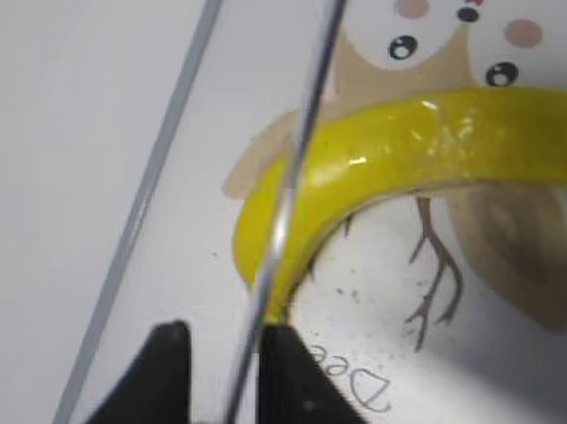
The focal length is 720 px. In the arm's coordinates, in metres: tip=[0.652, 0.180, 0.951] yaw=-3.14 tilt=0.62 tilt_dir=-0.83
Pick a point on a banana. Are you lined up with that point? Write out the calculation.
Banana: pixel (550, 137)
Where the gripper would land if lowered vertically: (417, 310)
Gap right in the picture ≈ 0.048 m
Gap up in the picture ≈ 0.062 m
Picture right, in the arm's axes = (cos(yaw), sin(yaw)) = (cos(-3.14), sin(-3.14)) = (-1.000, -0.002)
Picture up, in the arm's axes = (-sin(yaw), cos(yaw)) = (0.002, -1.000)
Move = gap right · picture right + gap up · picture up = 0.048 · (-1.000, -0.002) + 0.062 · (0.002, -1.000) = (-0.048, -0.062) m
Goal = tip + move = (0.652, 0.180) + (-0.048, -0.062) = (0.604, 0.118) m
Distance to move = √((-0.048)² + (-0.062)²) = 0.078 m
Lined up (within 0.02 m)? 0.078 ≥ 0.02, so no
